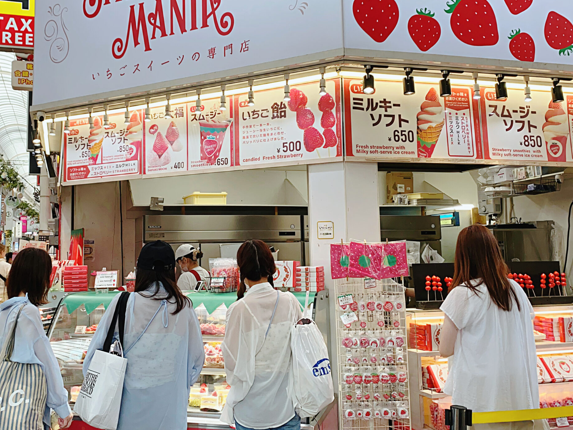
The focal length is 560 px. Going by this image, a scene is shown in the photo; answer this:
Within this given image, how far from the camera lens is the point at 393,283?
173 inches

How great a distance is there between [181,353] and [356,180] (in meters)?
2.23

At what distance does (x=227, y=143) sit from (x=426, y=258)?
12.5 ft

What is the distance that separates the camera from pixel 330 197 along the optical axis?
4733 mm

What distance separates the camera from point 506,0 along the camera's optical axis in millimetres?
4754

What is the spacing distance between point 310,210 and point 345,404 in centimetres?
159

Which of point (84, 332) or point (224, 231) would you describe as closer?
point (84, 332)

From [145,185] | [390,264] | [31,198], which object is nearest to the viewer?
[390,264]

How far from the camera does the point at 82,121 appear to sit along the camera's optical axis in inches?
225

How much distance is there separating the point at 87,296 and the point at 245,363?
201cm

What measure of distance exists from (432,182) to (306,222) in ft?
6.79

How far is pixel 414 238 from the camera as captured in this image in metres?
7.98

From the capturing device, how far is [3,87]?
2703 cm

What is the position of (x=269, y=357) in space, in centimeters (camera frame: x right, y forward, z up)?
(-11, 346, -87)

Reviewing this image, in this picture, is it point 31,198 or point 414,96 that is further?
point 31,198

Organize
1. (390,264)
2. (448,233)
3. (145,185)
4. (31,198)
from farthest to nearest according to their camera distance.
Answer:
1. (31,198)
2. (448,233)
3. (145,185)
4. (390,264)

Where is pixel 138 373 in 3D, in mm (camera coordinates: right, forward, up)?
(-820, 3072, -872)

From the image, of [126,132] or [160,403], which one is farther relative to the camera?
[126,132]

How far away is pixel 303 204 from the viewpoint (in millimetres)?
7885

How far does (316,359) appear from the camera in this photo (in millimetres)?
3503

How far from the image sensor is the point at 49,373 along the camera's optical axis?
321cm

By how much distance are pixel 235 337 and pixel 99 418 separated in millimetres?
903

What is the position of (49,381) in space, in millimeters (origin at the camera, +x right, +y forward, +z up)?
(-1381, 3212, -967)
